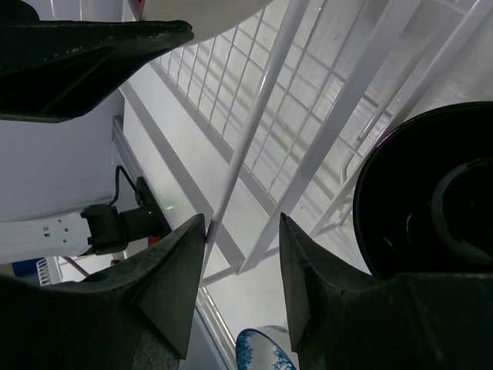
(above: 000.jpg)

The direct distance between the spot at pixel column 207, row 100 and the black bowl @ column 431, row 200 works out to 12 inches.
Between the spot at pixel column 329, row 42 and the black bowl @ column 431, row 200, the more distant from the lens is the spot at pixel column 329, row 42.
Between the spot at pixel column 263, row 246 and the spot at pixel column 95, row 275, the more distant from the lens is the spot at pixel column 263, row 246.
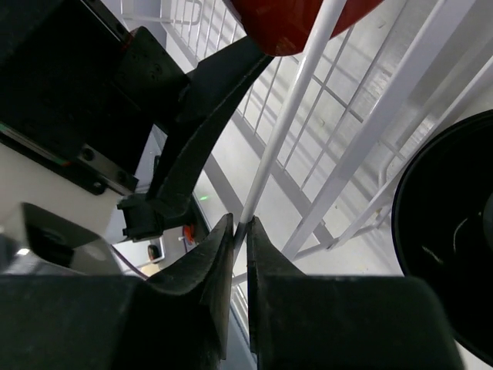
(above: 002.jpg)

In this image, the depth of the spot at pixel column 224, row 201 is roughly 9 inches.
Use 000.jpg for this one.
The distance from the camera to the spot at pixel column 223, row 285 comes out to 18 inches.
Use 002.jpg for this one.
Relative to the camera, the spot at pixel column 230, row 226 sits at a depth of 5 inches.
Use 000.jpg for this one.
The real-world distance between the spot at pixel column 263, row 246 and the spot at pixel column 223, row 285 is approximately 12 inches.
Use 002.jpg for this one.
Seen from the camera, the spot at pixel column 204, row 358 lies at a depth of 3 inches.
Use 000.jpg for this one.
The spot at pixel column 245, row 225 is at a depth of 15 inches.
